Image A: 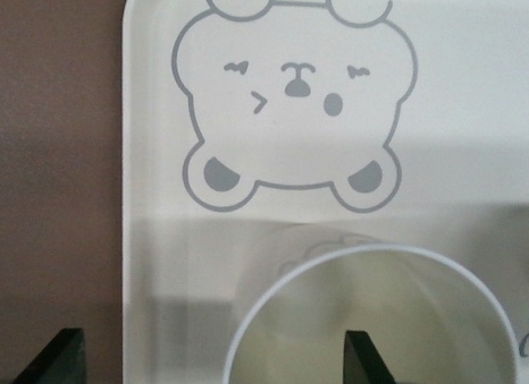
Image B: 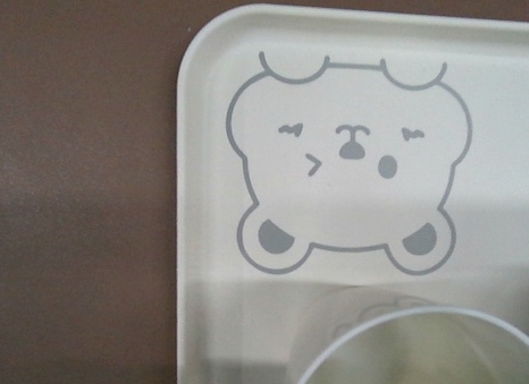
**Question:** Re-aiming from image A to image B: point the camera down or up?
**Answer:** Up

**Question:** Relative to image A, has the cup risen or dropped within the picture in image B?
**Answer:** Dropped

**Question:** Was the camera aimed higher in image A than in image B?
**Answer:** No

